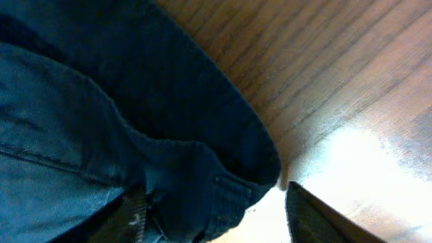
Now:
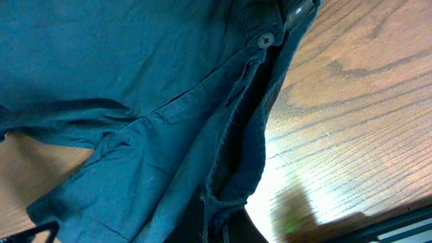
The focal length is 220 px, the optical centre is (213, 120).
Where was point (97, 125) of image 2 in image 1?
out of view
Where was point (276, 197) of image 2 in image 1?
out of view
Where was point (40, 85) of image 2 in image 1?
out of view
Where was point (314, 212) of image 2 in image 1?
out of view
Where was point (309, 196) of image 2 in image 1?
out of view
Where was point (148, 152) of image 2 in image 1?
out of view
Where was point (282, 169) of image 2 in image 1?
out of view
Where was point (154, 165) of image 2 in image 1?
out of view
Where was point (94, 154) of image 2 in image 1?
out of view
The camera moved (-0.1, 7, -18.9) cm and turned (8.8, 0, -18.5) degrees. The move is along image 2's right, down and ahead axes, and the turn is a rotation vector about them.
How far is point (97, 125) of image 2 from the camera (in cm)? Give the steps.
In image 1: out of view, so can't triangulate
Estimated depth ≈ 31.4 cm
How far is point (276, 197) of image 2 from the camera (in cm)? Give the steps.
In image 1: out of view, so can't triangulate
Estimated depth ≈ 29.5 cm
